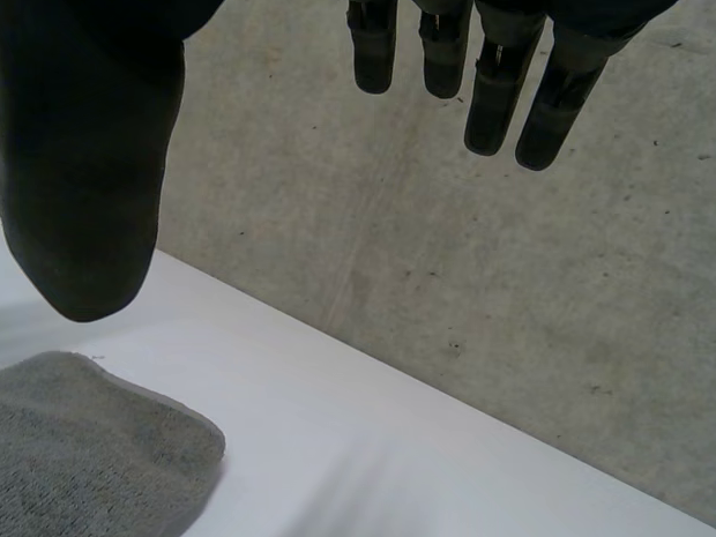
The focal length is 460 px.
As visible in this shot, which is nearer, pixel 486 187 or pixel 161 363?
pixel 161 363

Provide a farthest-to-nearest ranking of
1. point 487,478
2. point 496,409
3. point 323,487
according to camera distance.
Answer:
point 496,409, point 487,478, point 323,487

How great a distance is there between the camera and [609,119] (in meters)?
0.611

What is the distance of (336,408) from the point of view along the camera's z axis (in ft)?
1.830

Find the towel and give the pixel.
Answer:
[80,455]

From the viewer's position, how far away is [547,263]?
2.150 feet

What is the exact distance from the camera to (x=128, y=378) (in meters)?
0.467

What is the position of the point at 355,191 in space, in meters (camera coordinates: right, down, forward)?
(-0.005, -0.126, 0.743)

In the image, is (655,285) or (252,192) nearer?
(655,285)

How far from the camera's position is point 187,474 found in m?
0.350

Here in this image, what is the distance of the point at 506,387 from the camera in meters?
0.693

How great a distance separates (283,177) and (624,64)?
0.527 metres

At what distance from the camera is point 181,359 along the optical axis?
1.758 ft

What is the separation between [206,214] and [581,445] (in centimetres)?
73.1

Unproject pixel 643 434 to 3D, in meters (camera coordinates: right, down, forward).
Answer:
(0.399, 0.232, 0.636)

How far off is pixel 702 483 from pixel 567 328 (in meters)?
0.265

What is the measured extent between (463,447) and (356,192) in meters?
0.411

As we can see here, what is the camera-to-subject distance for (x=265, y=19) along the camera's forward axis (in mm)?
765
